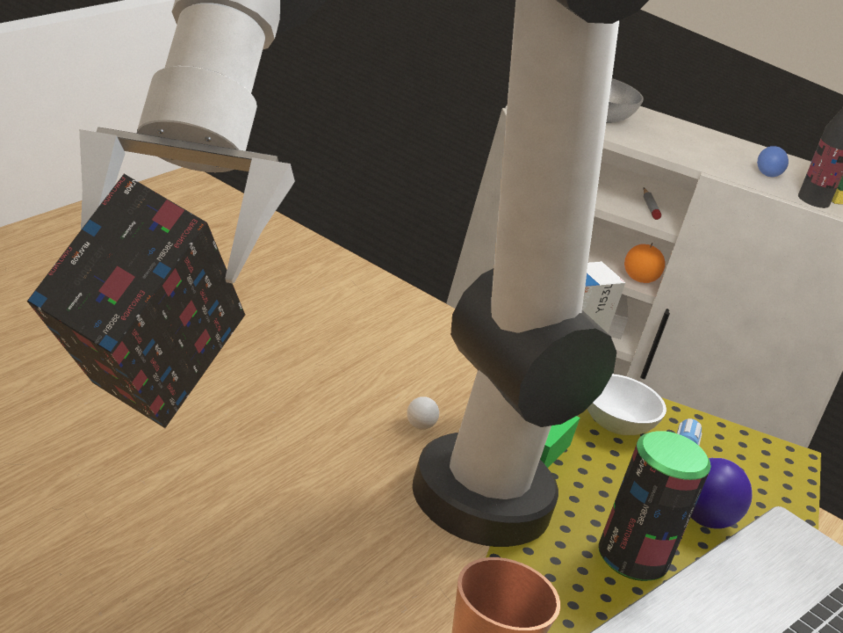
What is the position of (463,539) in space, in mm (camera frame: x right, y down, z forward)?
(37, 195, 1270)

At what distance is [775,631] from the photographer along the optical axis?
4.084 ft

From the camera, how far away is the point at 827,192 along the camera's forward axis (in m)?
2.60

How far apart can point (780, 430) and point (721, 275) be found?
342 mm

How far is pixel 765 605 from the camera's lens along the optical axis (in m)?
1.27

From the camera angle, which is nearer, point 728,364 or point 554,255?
point 554,255

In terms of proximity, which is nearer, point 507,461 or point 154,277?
point 154,277

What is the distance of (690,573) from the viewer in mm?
1287

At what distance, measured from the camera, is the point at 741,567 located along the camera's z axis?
1.31m

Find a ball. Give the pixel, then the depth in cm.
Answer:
(422,412), 138.4 cm

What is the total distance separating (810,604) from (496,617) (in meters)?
0.32

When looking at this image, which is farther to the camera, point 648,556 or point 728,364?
point 728,364

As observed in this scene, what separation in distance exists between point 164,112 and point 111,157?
0.05 metres

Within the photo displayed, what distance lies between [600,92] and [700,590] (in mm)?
467

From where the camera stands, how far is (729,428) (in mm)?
1544

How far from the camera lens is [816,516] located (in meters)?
1.44

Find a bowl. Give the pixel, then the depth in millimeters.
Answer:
(627, 407), 1517 millimeters

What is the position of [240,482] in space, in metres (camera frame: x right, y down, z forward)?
(-0.159, 0.145, 1.266)

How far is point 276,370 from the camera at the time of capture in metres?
1.43
